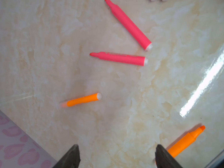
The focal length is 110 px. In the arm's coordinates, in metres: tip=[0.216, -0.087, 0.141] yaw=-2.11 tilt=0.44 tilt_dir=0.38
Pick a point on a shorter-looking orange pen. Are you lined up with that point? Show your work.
Shorter-looking orange pen: pixel (84, 99)
Going straight down, the gripper lands at: (138, 102)
Gap right in the picture ≈ -0.125 m
Gap up in the picture ≈ 0.000 m
Picture right, in the arm's axes = (cos(yaw), sin(yaw)) = (cos(-2.11), sin(-2.11)) = (-0.513, -0.858)
Picture up, in the arm's axes = (-sin(yaw), cos(yaw)) = (0.858, -0.513)
Move = gap right × picture right + gap up × picture up = -0.125 × (-0.513, -0.858) + 0.000 × (0.858, -0.513) = (0.064, 0.107) m
New position = tip + move = (0.216, -0.087) + (0.064, 0.107) = (0.280, 0.020) m
Distance to move = √(0.064² + 0.107²) = 0.125 m
Lined up (within 0.02 m)? 0.125 ≥ 0.02, so no
